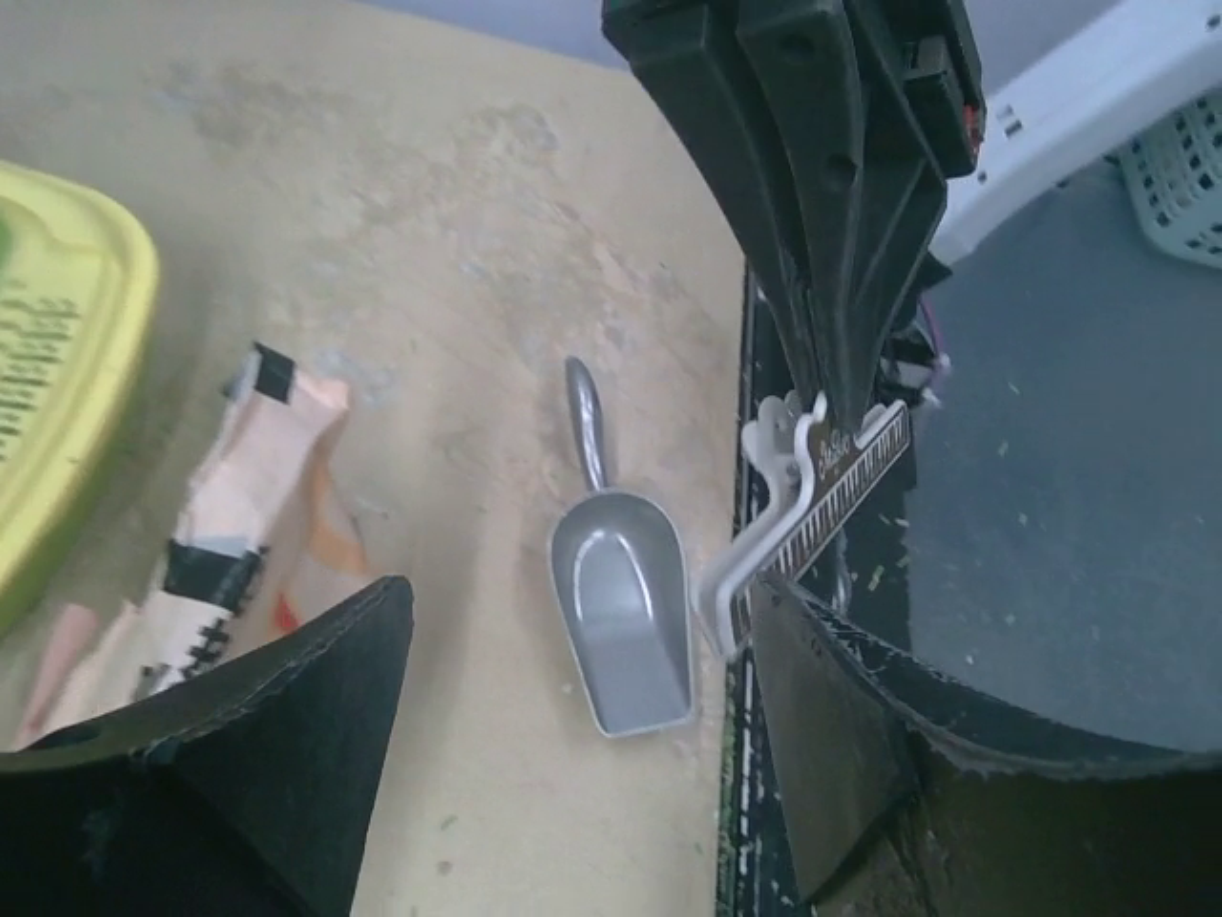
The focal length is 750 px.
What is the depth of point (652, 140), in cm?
62.8
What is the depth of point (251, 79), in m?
0.562
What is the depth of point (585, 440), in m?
0.462
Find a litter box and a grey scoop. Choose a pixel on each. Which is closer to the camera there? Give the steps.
Litter box: pixel (79, 258), depth ≈ 37.1 cm
Grey scoop: pixel (617, 553), depth ≈ 47.1 cm
Compare the depths: 37.1 < 47.1
Closer: litter box
